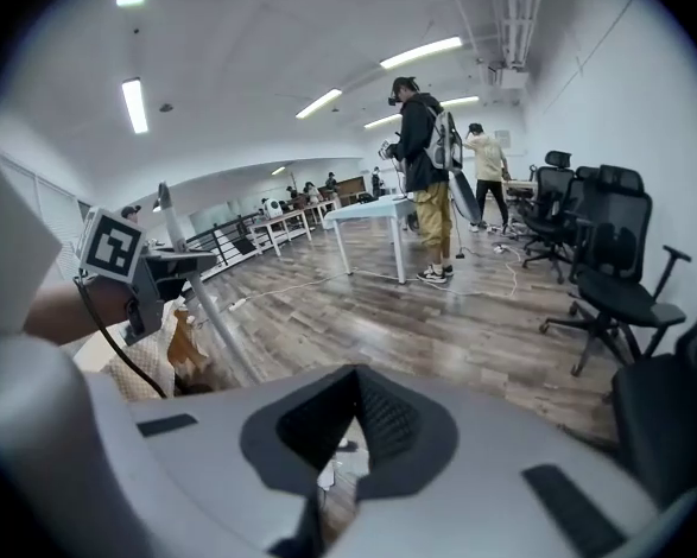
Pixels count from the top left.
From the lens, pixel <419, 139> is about 3.3 feet away.
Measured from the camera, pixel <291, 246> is 13.5 feet away.
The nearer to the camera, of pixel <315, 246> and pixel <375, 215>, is pixel <375, 215>.
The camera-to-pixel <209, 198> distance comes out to 13.1 feet.
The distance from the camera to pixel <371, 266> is 7.3 feet.
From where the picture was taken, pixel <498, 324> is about 3.2 feet away.
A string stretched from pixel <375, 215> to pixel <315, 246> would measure 7.8 feet.
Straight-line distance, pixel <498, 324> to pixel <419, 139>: 4.6 feet.
